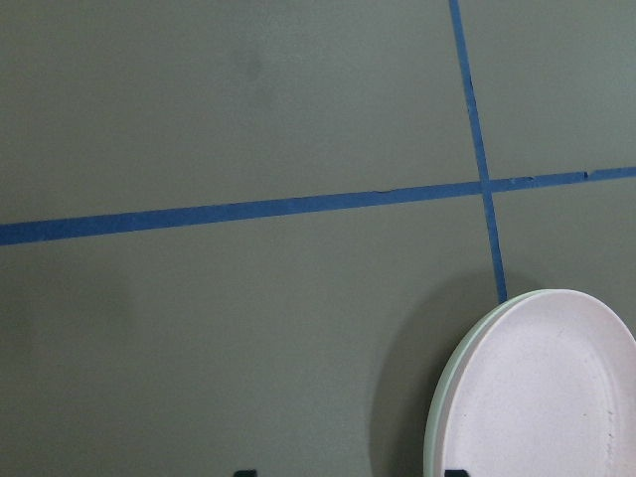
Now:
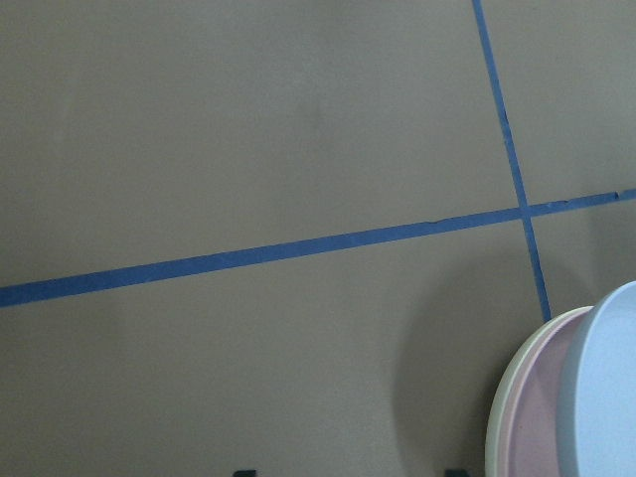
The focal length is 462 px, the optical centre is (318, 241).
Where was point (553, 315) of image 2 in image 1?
[507, 298]
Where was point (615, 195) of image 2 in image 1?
[585, 174]
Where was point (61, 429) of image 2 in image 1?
out of view
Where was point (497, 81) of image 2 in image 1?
[464, 43]
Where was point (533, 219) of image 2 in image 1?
[494, 194]
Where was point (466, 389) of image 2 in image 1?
[409, 372]
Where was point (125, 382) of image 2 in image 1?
[10, 353]
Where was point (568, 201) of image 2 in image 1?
[534, 178]
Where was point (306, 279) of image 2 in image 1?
[233, 247]
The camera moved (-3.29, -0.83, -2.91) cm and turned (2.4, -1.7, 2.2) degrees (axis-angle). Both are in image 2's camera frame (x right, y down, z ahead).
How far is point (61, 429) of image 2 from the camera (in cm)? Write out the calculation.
Same point in image 1: out of view, so can't triangulate
Depth: about 23.3 cm
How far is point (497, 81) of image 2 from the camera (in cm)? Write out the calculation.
Same point in image 1: (464, 43)
Lens distortion: small
With the camera's turn undone = (464, 43) rotated by (-2.4, 1.7, -2.2) degrees = (469, 58)
Shift in x = 469 - 497 = -28 px
Pixels from centre = 469 - 318 = 151 px
Depth = (focal length * move right - pixels from centre * move ahead) / shift = (462 * (-3.29) - 151 * (-2.91)) / (-28) = (-1519.98 - (-439.41)) / (-28) = -1080.57 / (-28) = 38.6 cm
